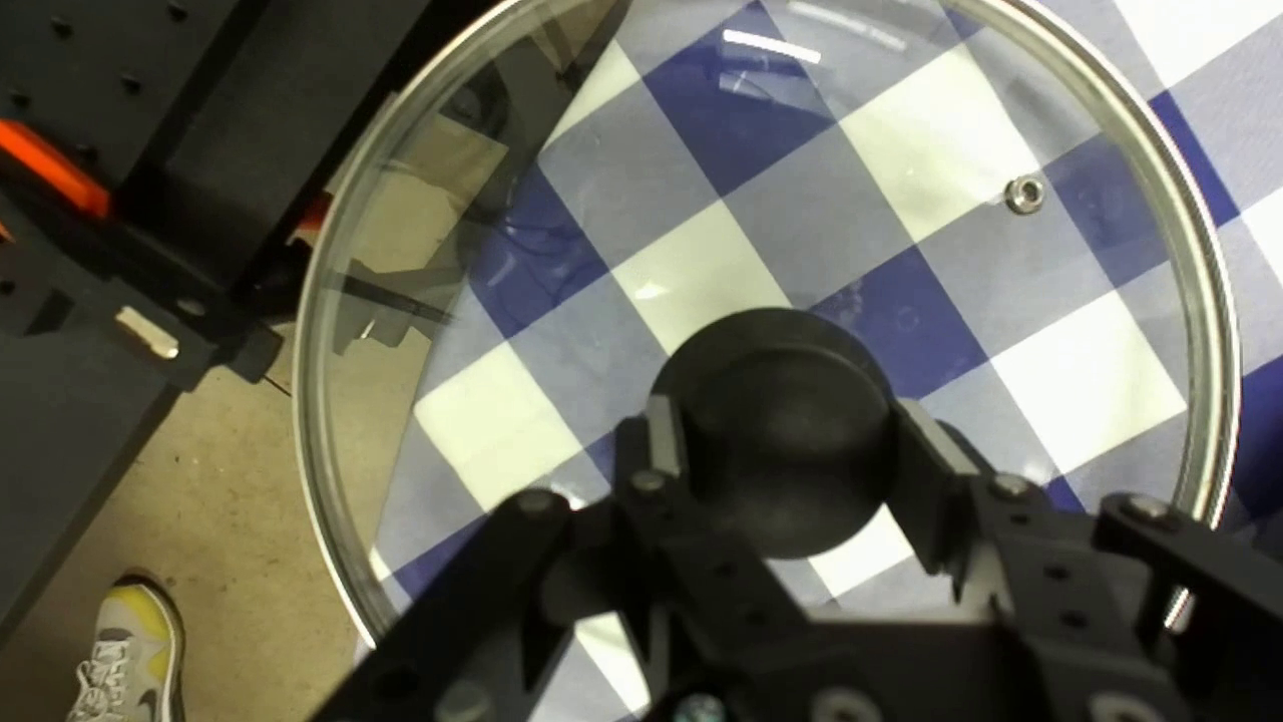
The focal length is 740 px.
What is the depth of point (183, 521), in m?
1.24
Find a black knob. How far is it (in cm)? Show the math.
Location: (788, 467)
Edge pixels: (728, 316), (842, 544)
Size in the image = sqrt((842 - 728)^2 + (544 - 316)^2) = 255 px
Physical size: about 5.6 cm
Distance from the camera = focal length * physical size / size in the image = 740 * 5.6 / 255 = 16.3 cm
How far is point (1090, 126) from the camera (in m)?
0.21
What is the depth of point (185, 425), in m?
1.22
